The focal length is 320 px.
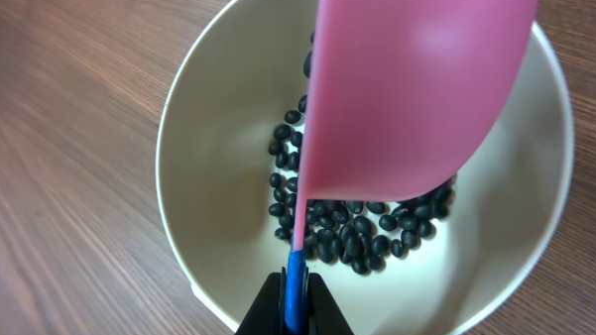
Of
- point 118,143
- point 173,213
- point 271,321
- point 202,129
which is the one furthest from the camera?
point 118,143

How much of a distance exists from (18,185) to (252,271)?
0.397 m

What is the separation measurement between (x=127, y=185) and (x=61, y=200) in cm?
10.5

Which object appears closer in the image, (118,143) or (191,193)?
(191,193)

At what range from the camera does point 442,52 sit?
6.6 cm

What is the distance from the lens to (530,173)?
4.49 inches

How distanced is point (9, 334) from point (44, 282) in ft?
0.273

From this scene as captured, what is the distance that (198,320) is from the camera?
0.262 meters

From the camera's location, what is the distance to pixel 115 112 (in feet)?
1.102

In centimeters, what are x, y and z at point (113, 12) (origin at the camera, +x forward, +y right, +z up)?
(36.0, -20.8, 17.5)

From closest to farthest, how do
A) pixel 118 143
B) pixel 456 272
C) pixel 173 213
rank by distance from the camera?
pixel 456 272
pixel 173 213
pixel 118 143

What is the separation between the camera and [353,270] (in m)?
0.174

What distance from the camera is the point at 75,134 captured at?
35.9cm

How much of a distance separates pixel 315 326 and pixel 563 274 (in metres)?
0.180

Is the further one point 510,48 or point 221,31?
point 221,31

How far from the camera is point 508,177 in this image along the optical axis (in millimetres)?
130

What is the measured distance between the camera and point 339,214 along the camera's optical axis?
18.1cm

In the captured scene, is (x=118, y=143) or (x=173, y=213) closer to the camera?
(x=173, y=213)

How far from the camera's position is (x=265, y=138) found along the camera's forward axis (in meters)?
0.206

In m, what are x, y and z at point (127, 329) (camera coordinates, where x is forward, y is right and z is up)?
(0.292, -0.158, -0.150)

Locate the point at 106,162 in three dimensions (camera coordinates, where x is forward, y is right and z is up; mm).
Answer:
(331, -199, 6)

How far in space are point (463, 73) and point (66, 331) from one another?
1.379 ft

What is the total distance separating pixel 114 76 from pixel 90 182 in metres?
0.117
